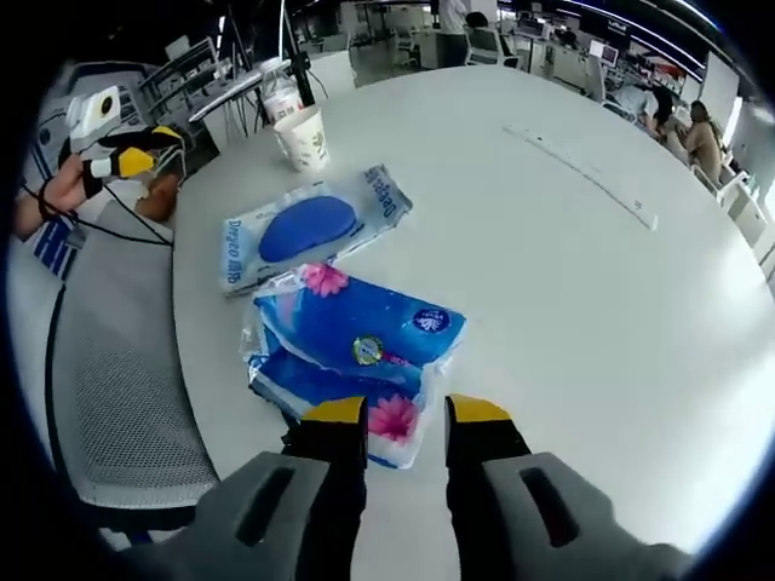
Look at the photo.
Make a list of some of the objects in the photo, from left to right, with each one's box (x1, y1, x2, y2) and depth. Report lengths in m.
wet wipes pack: [219, 166, 412, 294], 0.252 m
white paper cup: [274, 105, 329, 172], 0.267 m

